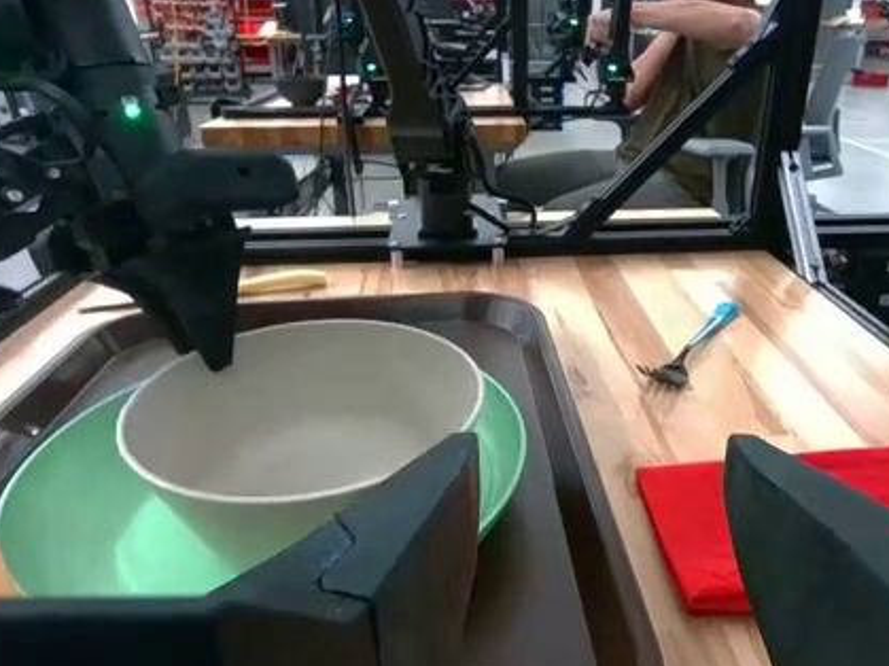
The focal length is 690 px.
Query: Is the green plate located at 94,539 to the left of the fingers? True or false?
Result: True
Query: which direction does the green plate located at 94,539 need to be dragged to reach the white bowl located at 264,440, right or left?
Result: Right
